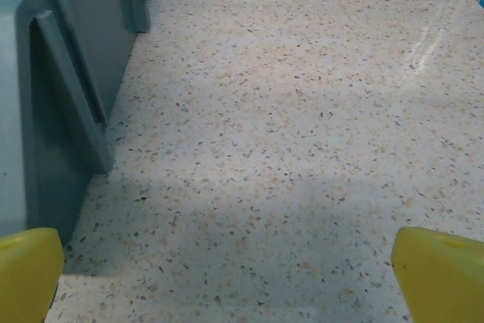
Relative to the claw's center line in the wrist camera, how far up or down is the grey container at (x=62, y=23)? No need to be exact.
Up 5 cm
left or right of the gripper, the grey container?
Left
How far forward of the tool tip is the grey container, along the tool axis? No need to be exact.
Roughly 6 cm
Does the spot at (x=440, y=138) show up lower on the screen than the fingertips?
No
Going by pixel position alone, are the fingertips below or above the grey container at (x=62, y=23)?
Below
